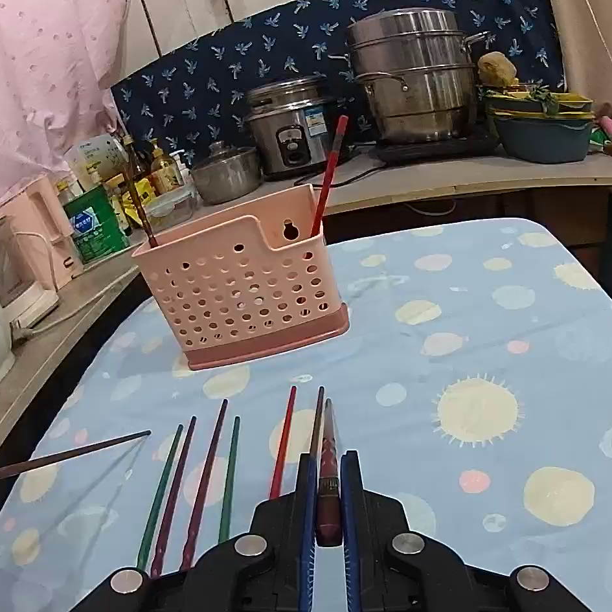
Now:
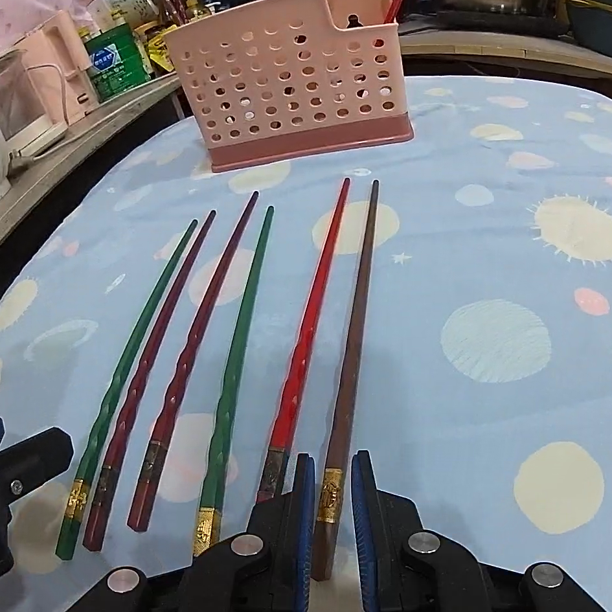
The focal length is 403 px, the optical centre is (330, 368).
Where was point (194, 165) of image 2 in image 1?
[174, 359]
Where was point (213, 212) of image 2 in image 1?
[194, 418]
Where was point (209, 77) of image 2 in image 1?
[176, 294]
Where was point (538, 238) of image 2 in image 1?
[438, 428]
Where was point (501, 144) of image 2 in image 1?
[420, 326]
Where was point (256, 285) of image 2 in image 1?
[231, 490]
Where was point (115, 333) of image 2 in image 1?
[132, 522]
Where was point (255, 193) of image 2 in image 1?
[224, 402]
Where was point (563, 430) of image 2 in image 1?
hidden
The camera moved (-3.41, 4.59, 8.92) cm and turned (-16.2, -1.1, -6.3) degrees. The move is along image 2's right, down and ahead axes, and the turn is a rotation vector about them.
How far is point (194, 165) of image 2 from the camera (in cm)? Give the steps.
In image 1: (174, 359)
Lens distortion: too large to triangulate
Depth by eye ≈ 35.8 cm
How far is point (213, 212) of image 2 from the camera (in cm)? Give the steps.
In image 1: (194, 418)
Lens distortion: too large to triangulate
Depth by eye ≈ 27.8 cm
